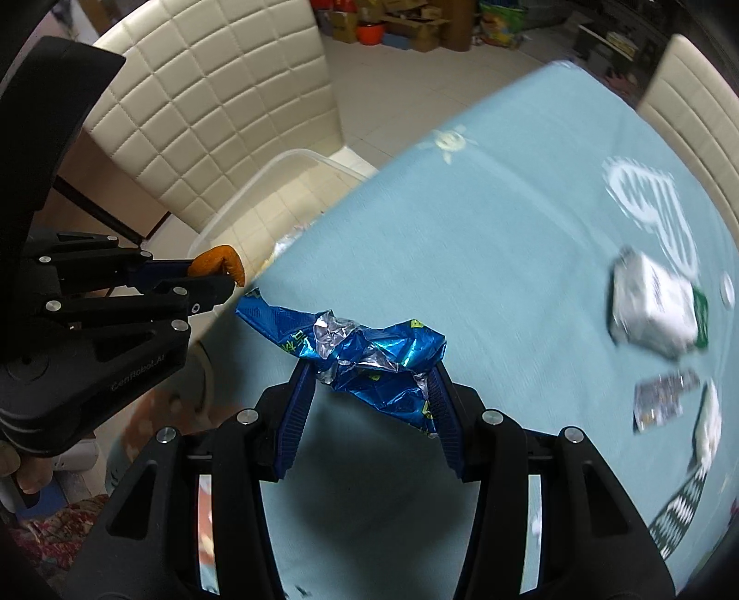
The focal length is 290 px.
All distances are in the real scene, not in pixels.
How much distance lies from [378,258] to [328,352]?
0.292 feet

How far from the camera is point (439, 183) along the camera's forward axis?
0.619ft

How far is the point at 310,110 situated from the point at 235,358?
485 millimetres

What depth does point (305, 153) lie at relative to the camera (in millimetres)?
397

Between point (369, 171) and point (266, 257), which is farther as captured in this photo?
point (369, 171)

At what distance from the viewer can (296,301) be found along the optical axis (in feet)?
0.572

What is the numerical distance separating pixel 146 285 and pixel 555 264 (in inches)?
9.85

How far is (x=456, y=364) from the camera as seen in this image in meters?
0.155

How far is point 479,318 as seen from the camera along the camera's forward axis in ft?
0.526

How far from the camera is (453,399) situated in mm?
84

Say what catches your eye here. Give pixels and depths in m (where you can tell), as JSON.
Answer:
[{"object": "crumpled blue wrapper", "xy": [365, 356], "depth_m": 0.100}, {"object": "white tissue", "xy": [709, 427]}, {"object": "silver pill sheet", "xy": [661, 399]}]

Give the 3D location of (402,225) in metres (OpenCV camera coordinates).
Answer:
(0.022, -0.047, 0.182)

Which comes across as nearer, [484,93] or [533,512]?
[533,512]

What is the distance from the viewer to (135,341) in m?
0.072

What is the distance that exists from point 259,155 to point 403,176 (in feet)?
1.362

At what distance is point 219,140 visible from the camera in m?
0.391

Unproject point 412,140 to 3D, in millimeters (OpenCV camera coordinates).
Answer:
(198, -716, 1156)

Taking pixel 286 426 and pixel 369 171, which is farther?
pixel 369 171
